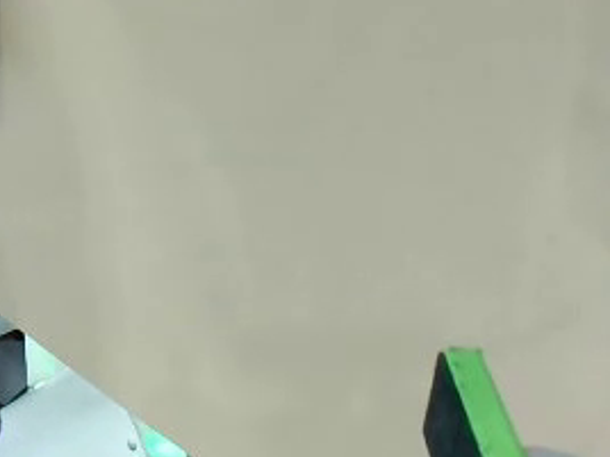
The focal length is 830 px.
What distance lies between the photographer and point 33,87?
0.425 meters

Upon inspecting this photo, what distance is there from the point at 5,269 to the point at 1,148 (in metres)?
0.085

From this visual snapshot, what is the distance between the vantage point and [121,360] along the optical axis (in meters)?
0.441

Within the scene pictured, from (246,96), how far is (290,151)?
0.030 meters

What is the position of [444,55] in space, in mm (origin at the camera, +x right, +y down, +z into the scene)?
(47, -56, 266)

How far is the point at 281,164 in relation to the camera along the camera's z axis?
0.326m

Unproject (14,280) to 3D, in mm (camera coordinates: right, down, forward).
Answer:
(-182, 36, 498)

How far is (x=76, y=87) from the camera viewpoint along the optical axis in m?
0.399

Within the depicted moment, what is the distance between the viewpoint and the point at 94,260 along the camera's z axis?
431 millimetres

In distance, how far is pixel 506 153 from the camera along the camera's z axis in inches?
10.36

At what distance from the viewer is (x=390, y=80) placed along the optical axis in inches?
11.13

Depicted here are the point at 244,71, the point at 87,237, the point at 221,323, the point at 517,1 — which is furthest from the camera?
the point at 87,237

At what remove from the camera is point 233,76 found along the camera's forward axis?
1.079 feet

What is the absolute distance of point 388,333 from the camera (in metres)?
0.317

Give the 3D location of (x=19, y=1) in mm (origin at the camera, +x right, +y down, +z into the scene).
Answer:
(-153, -121, 411)

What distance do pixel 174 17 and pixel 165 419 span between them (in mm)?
216

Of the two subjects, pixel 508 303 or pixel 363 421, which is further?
pixel 363 421

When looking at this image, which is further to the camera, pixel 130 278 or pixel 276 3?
pixel 130 278

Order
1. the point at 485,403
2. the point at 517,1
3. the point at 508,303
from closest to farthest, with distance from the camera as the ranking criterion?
the point at 485,403, the point at 517,1, the point at 508,303

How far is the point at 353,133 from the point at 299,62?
0.035m

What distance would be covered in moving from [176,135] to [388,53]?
0.119 meters

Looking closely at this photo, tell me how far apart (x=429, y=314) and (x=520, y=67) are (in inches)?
3.90

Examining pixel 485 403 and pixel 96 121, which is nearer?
pixel 485 403
